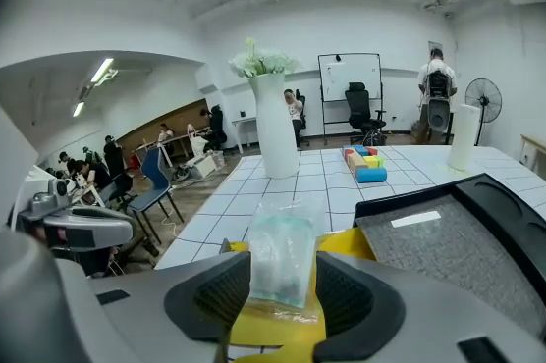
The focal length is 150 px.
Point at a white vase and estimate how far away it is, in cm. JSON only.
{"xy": [277, 140], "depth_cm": 32.2}
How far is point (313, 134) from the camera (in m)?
3.261
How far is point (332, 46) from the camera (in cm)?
226.6
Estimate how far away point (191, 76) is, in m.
2.805
